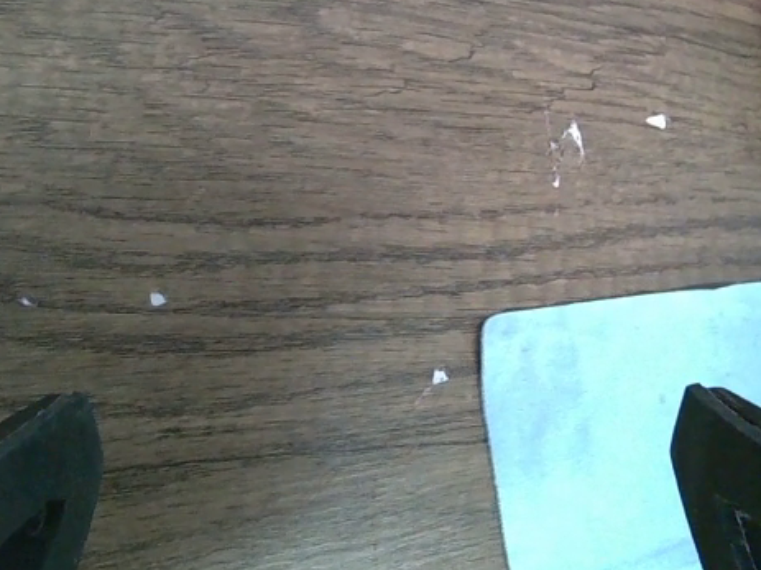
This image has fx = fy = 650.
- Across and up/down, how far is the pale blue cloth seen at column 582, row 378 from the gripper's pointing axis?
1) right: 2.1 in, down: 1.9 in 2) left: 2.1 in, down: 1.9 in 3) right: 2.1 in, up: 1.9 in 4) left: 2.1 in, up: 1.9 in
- 1
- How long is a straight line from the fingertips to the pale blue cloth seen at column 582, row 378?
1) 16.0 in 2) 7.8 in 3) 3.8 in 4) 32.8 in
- 3
